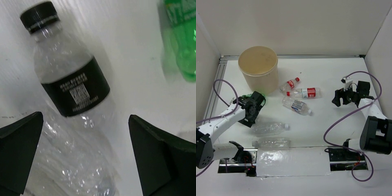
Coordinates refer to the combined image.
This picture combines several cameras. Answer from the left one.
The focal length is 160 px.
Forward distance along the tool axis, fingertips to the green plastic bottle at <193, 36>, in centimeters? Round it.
Close to 7 centimeters.
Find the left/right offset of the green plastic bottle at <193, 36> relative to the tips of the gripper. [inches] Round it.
Estimate: 4 inches right.
